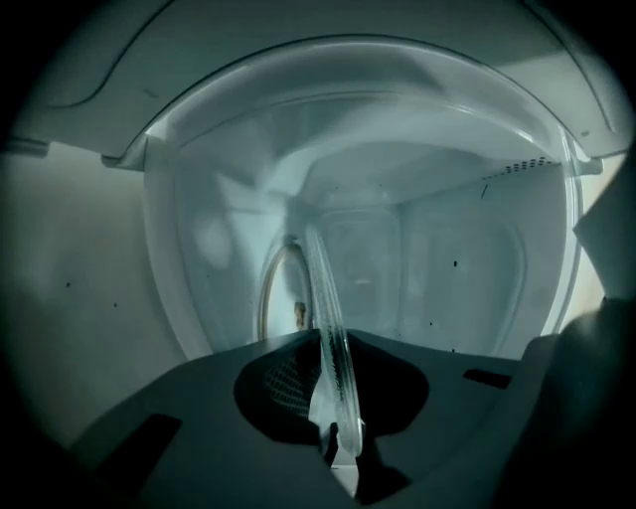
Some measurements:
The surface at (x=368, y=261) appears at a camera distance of 24.4 cm.
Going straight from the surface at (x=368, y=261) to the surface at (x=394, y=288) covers 7.2 cm.
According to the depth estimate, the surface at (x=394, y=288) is 25.0 cm from the camera.
